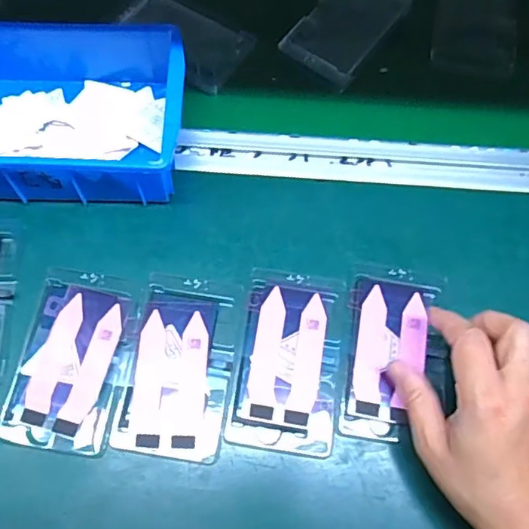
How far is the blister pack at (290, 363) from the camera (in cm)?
38.8
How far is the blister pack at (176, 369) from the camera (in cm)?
38.6
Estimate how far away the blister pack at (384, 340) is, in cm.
39.0
